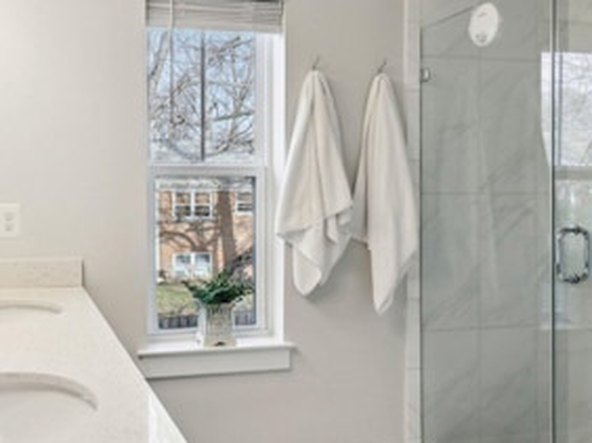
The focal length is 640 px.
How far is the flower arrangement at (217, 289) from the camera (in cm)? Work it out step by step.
Endpoints: (192, 297), (250, 280)
Physical span: about 23.9 cm
Span in the image = sqrt((250 - 192)^2 + (297 - 280)^2) = 60 px
Depth = focal length * physical span / span in the image = 640 * 23.9 / 60 = 254.9 cm
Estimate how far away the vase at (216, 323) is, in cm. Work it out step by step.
Endpoints: (216, 304), (216, 347)
Physical span: about 17.1 cm
Span in the image = 347 - 304 = 43 px
Depth = focal length * physical span / span in the image = 640 * 17.1 / 43 = 254.5 cm
